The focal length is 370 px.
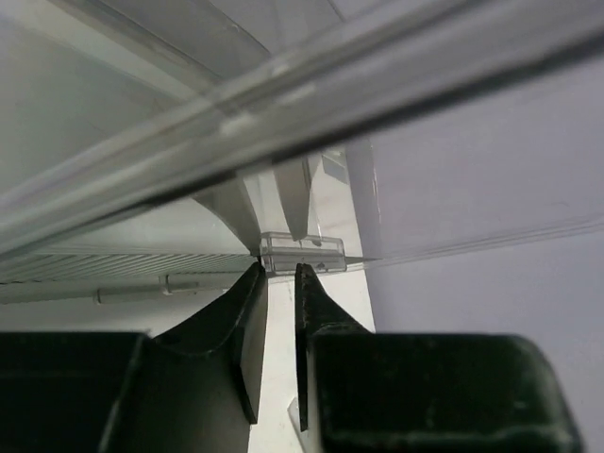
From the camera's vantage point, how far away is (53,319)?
0.714 ft

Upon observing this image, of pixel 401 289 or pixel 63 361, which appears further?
pixel 401 289

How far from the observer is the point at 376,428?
0.096 feet

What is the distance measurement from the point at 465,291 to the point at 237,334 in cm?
65.7

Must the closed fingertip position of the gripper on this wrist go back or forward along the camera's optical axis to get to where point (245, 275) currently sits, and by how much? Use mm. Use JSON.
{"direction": "back", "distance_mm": 21}

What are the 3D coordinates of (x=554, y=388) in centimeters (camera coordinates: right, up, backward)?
(2.2, -1.4, -3.1)

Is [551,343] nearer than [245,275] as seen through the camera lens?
No

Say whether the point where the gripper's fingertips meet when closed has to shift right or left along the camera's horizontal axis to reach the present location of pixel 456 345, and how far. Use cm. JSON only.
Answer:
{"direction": "right", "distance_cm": 2.0}

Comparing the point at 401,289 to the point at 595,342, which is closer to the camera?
the point at 595,342

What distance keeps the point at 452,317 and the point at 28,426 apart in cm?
71.1

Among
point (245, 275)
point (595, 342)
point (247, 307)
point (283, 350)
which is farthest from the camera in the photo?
point (595, 342)

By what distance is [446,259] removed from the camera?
671 millimetres

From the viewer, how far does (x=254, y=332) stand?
99 millimetres

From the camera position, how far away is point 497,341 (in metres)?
0.03

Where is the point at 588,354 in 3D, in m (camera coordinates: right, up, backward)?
(0.445, -0.188, -0.556)

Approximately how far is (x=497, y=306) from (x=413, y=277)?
5.77 inches

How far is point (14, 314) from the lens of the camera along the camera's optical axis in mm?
202

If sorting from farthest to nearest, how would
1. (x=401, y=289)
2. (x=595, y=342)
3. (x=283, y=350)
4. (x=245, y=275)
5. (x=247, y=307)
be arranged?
(x=401, y=289), (x=595, y=342), (x=283, y=350), (x=245, y=275), (x=247, y=307)

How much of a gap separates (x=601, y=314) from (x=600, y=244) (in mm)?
105

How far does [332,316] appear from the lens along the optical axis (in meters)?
0.09

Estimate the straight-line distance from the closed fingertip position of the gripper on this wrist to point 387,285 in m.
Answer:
0.61

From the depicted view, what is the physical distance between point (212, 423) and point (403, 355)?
0.04 meters

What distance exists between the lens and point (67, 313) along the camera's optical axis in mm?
225

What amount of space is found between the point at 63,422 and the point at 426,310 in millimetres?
715

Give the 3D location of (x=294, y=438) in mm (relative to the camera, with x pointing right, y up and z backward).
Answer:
(0, -225, -397)

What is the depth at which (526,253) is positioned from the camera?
607mm

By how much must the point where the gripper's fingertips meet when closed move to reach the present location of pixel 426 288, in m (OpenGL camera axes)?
(0.249, -0.091, -0.536)
